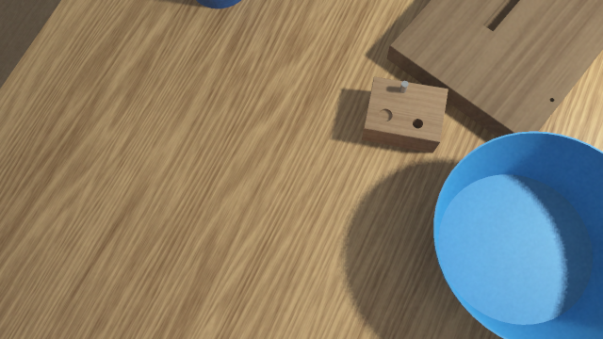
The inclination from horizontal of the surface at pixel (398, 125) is 0 degrees.
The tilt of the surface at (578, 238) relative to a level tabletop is 0 degrees.
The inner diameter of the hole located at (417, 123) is 10 millimetres.
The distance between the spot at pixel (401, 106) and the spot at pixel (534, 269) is 185 millimetres.
